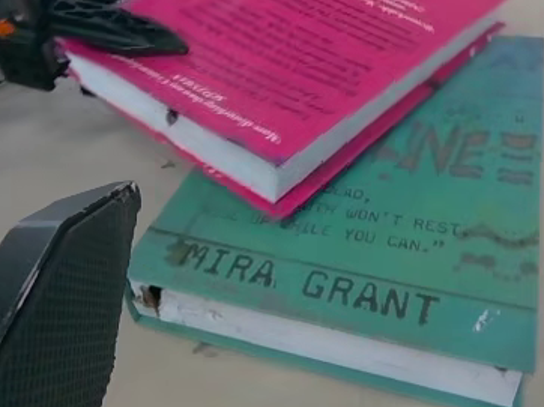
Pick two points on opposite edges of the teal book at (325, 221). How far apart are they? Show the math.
Real span ≈ 16.3 cm
Endpoints: (158, 216), (537, 228)
Apparent span = √((537 - 158)² + (228 - 216)²) = 379 px
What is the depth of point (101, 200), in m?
0.088
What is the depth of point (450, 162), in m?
0.282
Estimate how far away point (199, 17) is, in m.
0.330
